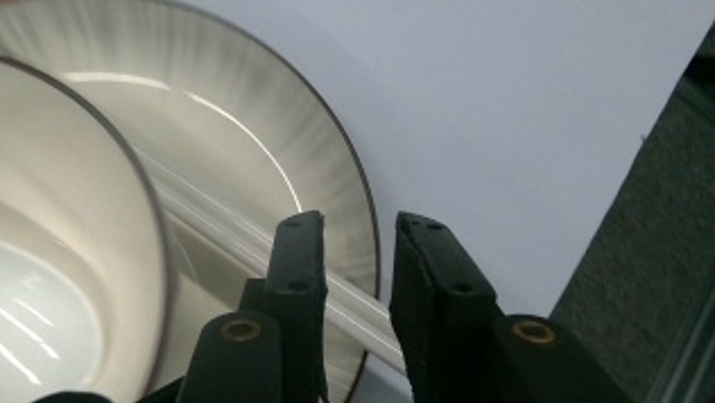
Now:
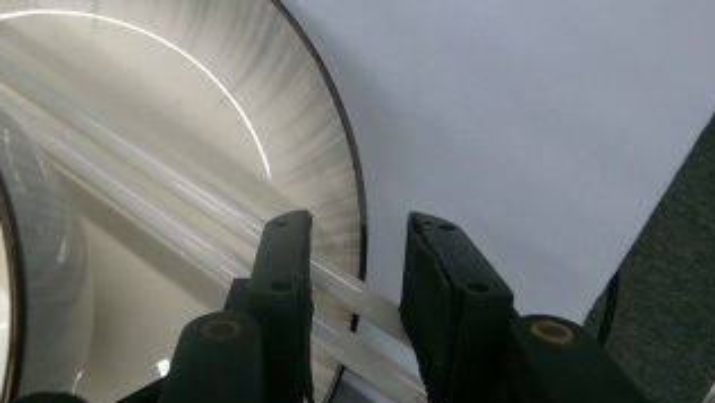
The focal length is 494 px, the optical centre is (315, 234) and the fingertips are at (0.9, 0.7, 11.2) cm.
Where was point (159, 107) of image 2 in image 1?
[212, 161]
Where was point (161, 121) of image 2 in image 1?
[214, 172]
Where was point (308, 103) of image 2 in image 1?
[338, 166]
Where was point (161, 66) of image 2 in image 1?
[215, 132]
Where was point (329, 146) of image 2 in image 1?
[352, 201]
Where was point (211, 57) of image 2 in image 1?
[259, 126]
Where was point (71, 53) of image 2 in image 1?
[141, 112]
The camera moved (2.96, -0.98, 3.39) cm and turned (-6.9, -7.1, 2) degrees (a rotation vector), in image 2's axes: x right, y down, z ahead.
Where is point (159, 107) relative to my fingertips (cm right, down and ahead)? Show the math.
In image 1: (212, 161)
Lens distortion: small
Without the rotation = (212, 161) rotated by (6.9, 7.1, -2) degrees = (269, 103)
Shift in x = 269 - 159 = 110 px
Pixels from centre = 269 - 315 = -46 px
Depth = (focal length * move right - pixels from centre * move ahead) / shift = (494 * 2.96 - (-46) * 3.39) / 110 = (1462.24 - (-155.94)) / 110 = 1618.18 / 110 = 14.7 cm
Right of the camera = (x - centre x) * depth / focal length = (159 - 315) * 14.7 / 494 = -4.6 cm
Down from the camera = (y - centre y) * depth / focal length = (107 - 234) * 14.7 / 494 = -3.8 cm
Offset = (right, down, depth) - fingertips = (-4.6, -3.8, 14.7) - (0.9, 0.7, 11.2) = (-5.5, -4.5, 3.5) cm
Would closing now pinch that exact spot? no
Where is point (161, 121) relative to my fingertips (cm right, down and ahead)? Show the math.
In image 1: (214, 172)
Lens distortion: small
Without the rotation = (214, 172) rotated by (6.9, 7.1, -2) degrees = (272, 115)
Shift in x = 272 - 161 = 111 px
Pixels from centre = 272 - 315 = -43 px
Depth = (focal length * move right - pixels from centre * move ahead) / shift = (494 * 2.96 - (-43) * 3.39) / 111 = (1462.24 - (-145.77)) / 111 = 1608.01 / 111 = 14.5 cm
Right of the camera = (x - centre x) * depth / focal length = (161 - 315) * 14.5 / 494 = -4.5 cm
Down from the camera = (y - centre y) * depth / focal length = (121 - 234) * 14.5 / 494 = -3.3 cm
Offset = (right, down, depth) - fingertips = (-4.5, -3.3, 14.5) - (0.9, 0.7, 11.2) = (-5.4, -4.0, 3.3) cm
Would closing now pinch that exact spot? no
